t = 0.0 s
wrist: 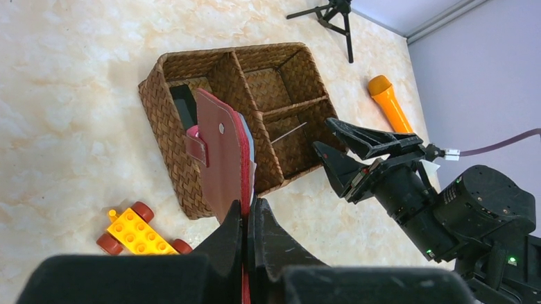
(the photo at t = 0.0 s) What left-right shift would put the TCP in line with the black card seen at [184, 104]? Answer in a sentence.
The lateral offset of the black card seen at [184, 104] from the gripper fingertips is 9.4 centimetres left.
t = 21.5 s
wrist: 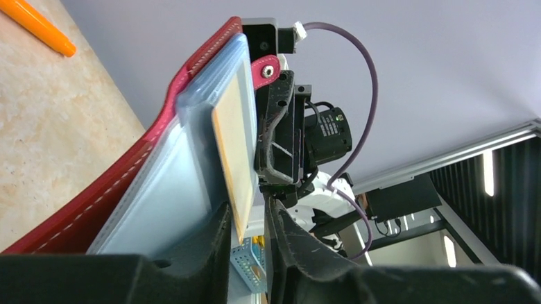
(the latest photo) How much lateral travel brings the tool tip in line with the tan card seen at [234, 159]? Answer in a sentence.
Measured sideways from the fingers, the position of the tan card seen at [234, 159] is 0.9 centimetres left.
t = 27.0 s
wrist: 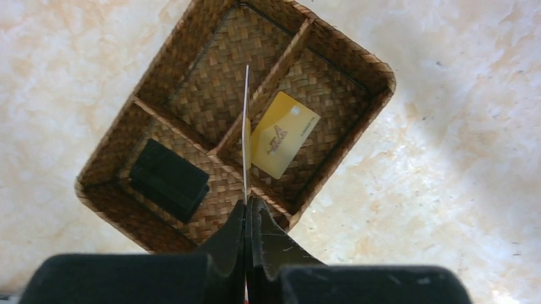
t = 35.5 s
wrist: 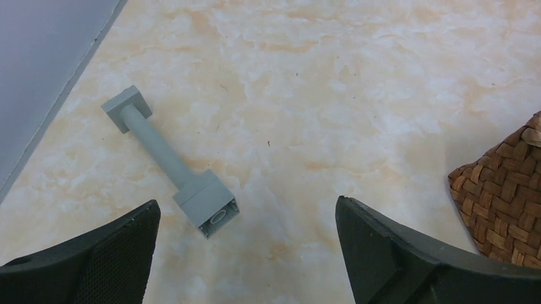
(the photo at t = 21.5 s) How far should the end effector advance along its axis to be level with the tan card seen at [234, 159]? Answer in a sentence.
Along the gripper's pointing direction, the tan card seen at [234, 159] lies ahead of the fingertips by 1.4 centimetres.
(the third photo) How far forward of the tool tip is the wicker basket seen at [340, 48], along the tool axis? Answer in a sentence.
The remaining forward travel before the fingers are even with the wicker basket seen at [340, 48] is 18.2 centimetres.
